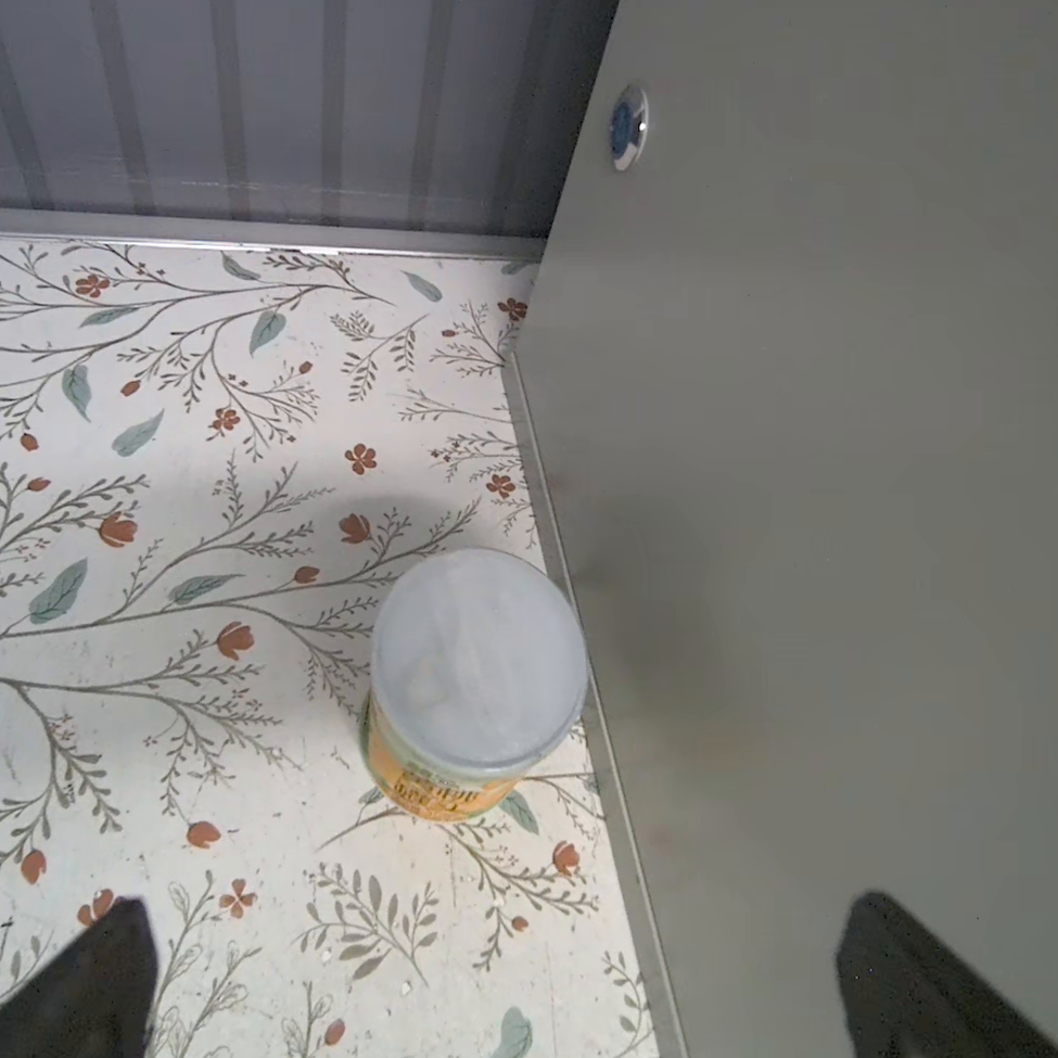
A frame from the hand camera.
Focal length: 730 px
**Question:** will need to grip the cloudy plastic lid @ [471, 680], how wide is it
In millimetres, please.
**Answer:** 72mm

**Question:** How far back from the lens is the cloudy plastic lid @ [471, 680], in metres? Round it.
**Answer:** 0.24m

